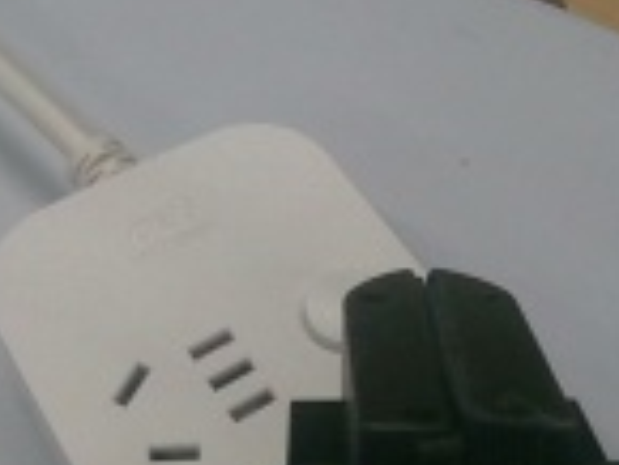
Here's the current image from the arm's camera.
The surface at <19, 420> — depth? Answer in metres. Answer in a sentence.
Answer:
Relative to the camera, the surface at <19, 420> sits at a depth of 0.174 m.
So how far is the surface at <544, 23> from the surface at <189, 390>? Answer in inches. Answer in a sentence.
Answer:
The segment joining the surface at <544, 23> and the surface at <189, 390> has a length of 5.8 in.
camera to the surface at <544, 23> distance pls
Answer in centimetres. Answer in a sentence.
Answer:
The estimated depth of the surface at <544, 23> from the camera is 24.3 cm.
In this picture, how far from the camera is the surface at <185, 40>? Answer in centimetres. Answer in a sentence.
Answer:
In camera coordinates, the surface at <185, 40> has a depth of 23.1 cm.
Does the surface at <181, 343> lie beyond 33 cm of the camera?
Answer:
no
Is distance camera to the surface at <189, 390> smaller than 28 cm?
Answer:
yes
